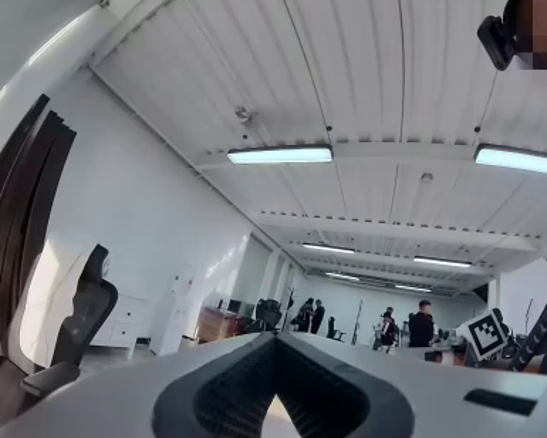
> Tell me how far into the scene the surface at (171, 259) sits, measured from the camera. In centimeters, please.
305.7 centimeters
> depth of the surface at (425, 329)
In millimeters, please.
3138 millimeters
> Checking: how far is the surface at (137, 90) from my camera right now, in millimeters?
2152 millimeters
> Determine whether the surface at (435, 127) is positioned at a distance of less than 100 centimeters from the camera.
Nope
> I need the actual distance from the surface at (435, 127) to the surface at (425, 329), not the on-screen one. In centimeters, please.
345.0 centimeters
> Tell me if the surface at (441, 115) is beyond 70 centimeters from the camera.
Yep
